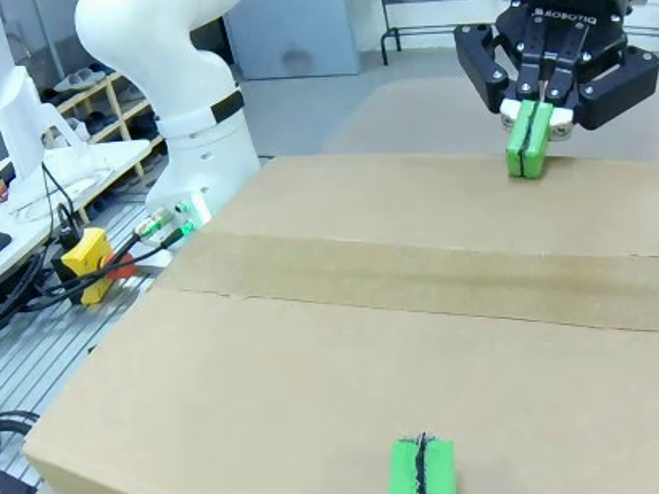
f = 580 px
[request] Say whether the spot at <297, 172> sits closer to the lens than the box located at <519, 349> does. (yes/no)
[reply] no
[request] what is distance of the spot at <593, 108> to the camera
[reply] 27.9cm
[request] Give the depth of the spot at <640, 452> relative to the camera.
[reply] 13.6cm
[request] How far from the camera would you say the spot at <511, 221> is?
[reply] 24.5cm
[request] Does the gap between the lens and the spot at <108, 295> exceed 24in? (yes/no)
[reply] yes
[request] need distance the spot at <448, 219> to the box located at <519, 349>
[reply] 9.6cm
